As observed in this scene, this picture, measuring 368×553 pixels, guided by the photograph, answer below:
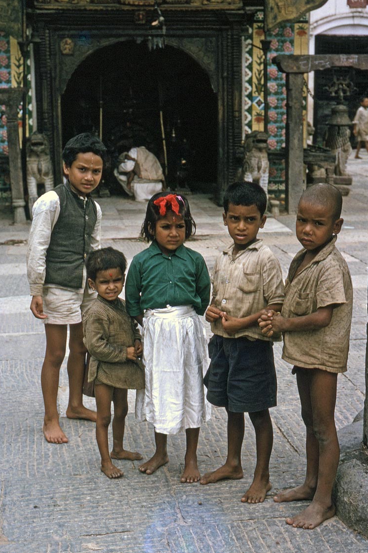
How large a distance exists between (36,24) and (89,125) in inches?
94.8

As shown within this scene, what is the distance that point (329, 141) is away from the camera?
14700mm

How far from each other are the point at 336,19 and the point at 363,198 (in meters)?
10.1

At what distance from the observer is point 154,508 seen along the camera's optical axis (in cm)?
344

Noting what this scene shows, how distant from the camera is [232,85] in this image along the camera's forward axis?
38.9ft

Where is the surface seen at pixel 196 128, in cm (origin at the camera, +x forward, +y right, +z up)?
(1422, 23, 269)

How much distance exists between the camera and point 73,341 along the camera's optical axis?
14.6 ft

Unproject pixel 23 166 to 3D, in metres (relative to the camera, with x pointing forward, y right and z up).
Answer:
(11.56, -2.37, 1.63)

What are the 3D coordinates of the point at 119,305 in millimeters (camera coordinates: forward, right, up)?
(3865, -317, -144)

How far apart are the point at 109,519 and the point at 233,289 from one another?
1.13 metres

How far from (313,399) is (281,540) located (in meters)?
0.58

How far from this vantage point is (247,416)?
4586mm

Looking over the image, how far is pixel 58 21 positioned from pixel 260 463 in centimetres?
938

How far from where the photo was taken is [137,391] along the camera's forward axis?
381 centimetres

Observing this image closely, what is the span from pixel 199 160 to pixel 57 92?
3.58 metres

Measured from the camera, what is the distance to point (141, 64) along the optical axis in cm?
1360

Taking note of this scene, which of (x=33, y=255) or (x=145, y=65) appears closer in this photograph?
(x=33, y=255)

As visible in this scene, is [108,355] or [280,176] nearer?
[108,355]

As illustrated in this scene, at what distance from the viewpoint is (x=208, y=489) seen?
3.62 m

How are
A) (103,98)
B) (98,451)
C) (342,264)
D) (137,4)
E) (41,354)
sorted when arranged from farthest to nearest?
(103,98) > (137,4) > (41,354) > (98,451) > (342,264)

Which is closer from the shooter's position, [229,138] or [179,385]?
[179,385]

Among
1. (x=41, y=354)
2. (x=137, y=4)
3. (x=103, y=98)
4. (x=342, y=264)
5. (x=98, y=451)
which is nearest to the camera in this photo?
(x=342, y=264)

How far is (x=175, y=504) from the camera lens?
3.47 meters
